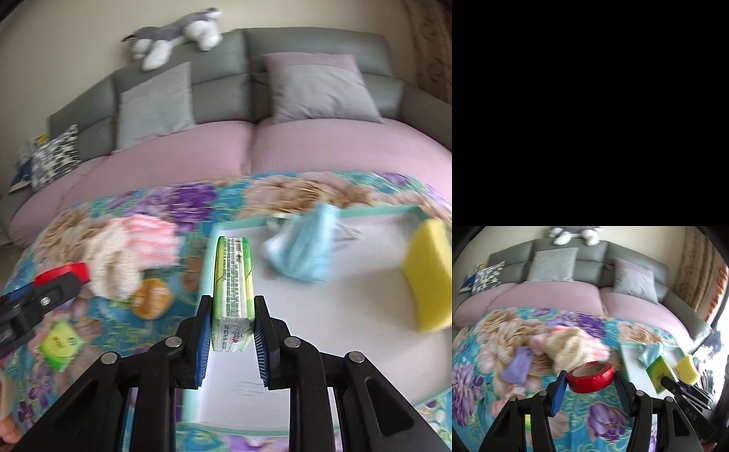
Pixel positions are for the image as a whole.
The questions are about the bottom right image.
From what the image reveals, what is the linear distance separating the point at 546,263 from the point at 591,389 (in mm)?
928

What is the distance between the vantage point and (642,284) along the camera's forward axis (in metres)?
0.67

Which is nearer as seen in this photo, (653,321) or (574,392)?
(574,392)

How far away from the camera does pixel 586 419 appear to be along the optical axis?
0.17 meters

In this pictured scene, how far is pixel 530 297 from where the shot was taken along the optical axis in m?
0.46

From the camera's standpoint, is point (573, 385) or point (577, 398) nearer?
point (573, 385)

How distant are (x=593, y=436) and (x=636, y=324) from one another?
1.442ft

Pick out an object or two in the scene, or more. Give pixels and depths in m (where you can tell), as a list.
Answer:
- purple packet (518, 366): 0.196 m
- red tape roll (590, 377): 0.093 m
- cream lace cloth (566, 351)

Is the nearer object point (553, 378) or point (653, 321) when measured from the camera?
point (553, 378)

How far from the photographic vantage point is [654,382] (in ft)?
0.57

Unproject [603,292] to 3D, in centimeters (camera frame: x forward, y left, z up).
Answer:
(76.6, -10.8, 42.4)

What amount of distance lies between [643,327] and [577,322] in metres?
0.29

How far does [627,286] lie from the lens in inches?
26.48

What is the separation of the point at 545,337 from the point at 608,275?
2.883 ft

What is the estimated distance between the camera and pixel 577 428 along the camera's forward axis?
0.516ft

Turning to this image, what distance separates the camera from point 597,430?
0.16 meters

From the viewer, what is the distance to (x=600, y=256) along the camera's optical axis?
0.76 metres

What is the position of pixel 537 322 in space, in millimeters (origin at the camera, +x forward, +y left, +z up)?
(329, 183, 79)
